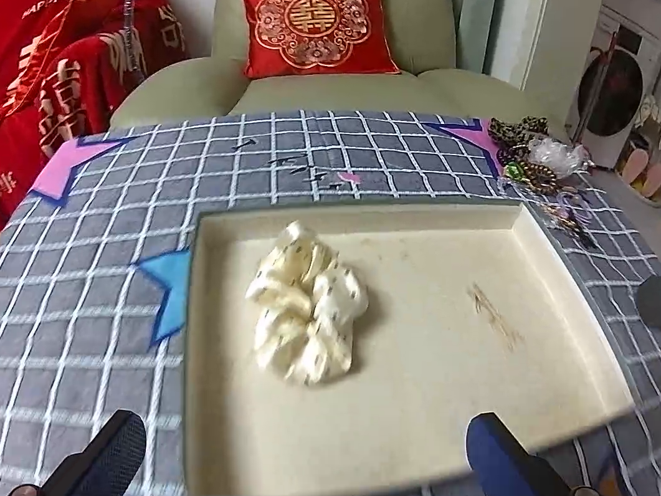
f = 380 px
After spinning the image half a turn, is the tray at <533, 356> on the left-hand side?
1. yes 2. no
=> 1. yes
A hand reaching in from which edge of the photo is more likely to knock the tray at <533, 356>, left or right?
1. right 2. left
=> 1. right
